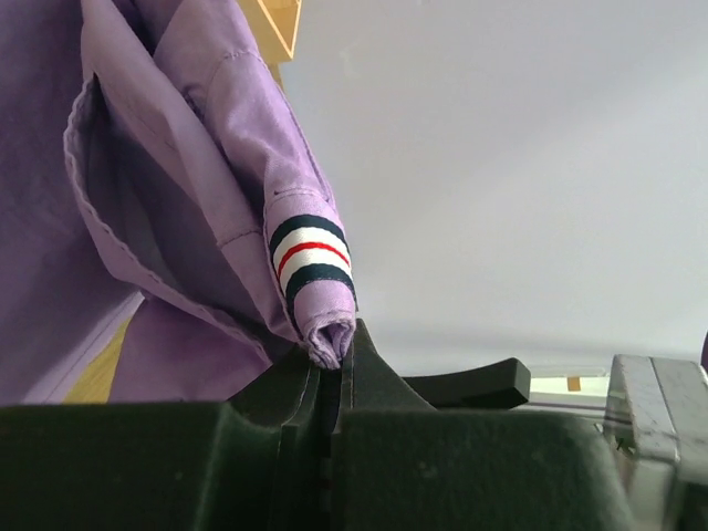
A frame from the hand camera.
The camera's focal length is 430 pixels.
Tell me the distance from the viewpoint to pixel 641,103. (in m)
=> The camera is 0.570 meters from pixel 641,103.
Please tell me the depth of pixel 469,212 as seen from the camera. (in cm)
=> Pixel 469,212 sits about 71.4 centimeters away.
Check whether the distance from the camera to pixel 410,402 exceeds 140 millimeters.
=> no
